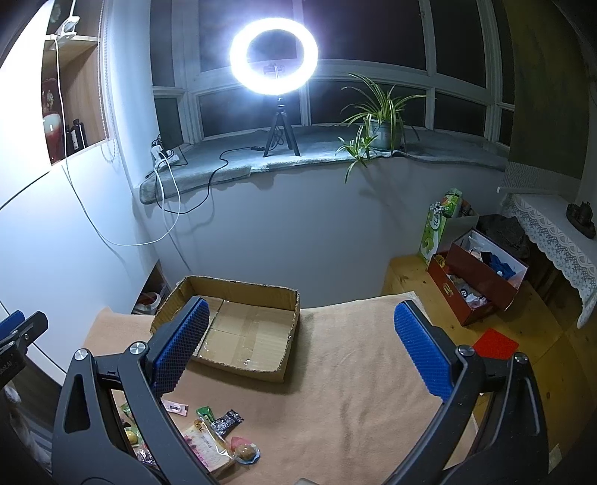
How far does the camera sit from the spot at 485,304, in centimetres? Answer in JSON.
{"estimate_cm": 55.2}

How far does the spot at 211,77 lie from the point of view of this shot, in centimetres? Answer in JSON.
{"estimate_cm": 106.4}

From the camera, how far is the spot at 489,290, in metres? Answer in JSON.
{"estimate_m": 0.559}

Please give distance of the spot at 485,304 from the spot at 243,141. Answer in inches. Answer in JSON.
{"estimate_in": 48.5}

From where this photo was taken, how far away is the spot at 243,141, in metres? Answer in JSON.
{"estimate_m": 1.040}

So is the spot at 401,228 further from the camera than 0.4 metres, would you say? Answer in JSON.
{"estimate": true}

